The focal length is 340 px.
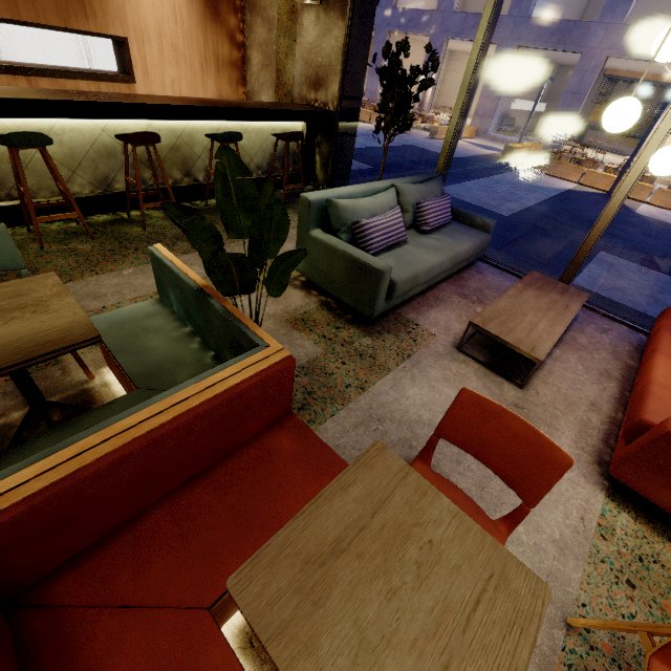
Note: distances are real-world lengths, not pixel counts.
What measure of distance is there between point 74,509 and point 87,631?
35cm

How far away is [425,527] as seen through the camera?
3.34 feet

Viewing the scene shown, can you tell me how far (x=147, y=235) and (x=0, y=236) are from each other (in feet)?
6.56

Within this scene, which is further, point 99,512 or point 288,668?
point 99,512

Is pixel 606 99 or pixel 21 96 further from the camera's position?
pixel 606 99

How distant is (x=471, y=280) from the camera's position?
4.07 meters

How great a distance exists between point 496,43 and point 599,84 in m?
8.61

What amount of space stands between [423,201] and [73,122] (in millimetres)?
3784

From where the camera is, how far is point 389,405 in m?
2.38

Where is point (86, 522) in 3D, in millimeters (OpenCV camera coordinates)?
(-787, 592, 1061)

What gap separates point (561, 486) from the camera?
207 centimetres

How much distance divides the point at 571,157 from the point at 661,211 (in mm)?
3950

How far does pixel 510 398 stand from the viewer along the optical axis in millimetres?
2596

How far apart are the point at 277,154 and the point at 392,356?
4361 mm

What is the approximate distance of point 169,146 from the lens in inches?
169

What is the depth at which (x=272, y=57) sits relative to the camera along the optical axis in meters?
5.68

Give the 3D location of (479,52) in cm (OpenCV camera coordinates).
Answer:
(159, -313, 371)

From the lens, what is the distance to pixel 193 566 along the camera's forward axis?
1135 mm

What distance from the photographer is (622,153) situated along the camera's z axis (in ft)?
63.9

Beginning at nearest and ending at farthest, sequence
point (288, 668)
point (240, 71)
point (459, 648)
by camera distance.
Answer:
point (288, 668) < point (459, 648) < point (240, 71)

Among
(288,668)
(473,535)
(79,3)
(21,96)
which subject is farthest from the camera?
(79,3)

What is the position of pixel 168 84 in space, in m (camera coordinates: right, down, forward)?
(-2.74, -4.12, 5.50)

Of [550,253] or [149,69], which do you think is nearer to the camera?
[149,69]
